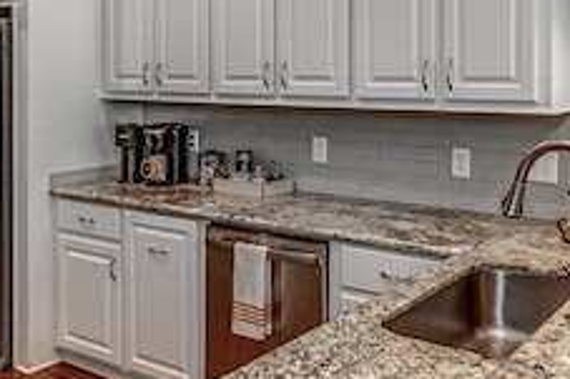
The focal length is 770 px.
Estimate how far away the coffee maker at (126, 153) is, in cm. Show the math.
Opposite edges: (128, 122), (128, 183)
Actual size ≈ 31.2 cm
Size in the image = 183 − 122 = 61 px
Depth = focal length × actual size / size in the image = 770 × 31.2 / 61 = 393.8 cm
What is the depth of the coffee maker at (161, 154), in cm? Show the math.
Opposite edges: (164, 122), (164, 185)
Actual size ≈ 31.7 cm
Size in the image = 185 − 122 = 63 px
Depth = focal length × actual size / size in the image = 770 × 31.7 / 63 = 387.4 cm
